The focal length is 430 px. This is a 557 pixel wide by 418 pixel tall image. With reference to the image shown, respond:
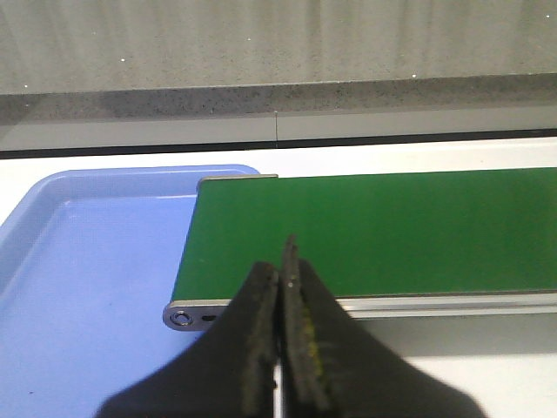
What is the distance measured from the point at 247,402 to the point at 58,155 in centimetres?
63.4

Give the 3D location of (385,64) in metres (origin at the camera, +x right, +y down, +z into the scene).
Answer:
(0.143, -0.170, 0.579)

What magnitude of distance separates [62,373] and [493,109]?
0.56 metres

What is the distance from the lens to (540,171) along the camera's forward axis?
1.337 ft

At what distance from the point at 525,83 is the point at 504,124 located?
6.4cm

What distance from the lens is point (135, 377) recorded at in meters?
0.33

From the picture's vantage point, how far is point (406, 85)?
0.54 meters

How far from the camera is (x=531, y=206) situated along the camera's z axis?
36.8 centimetres

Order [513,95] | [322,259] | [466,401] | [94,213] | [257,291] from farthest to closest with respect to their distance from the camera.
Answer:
[513,95] > [94,213] > [322,259] > [257,291] > [466,401]

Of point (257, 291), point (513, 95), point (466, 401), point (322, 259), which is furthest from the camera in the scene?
point (513, 95)

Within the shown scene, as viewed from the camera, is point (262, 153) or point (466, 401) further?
point (262, 153)

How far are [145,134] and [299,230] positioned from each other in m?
0.33

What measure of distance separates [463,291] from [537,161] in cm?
33.0

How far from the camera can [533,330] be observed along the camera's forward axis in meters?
0.35

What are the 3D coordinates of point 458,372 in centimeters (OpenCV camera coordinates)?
(13.5, 13.8, 32.5)

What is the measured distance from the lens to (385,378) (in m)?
0.07

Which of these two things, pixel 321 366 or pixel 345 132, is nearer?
pixel 321 366

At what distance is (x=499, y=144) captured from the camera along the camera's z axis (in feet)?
1.90

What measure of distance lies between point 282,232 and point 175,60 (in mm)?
381

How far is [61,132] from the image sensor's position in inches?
23.14

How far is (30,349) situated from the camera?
352 mm

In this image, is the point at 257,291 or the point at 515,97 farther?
the point at 515,97

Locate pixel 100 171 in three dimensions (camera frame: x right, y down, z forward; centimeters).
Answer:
(-21.2, -2.2, 50.9)
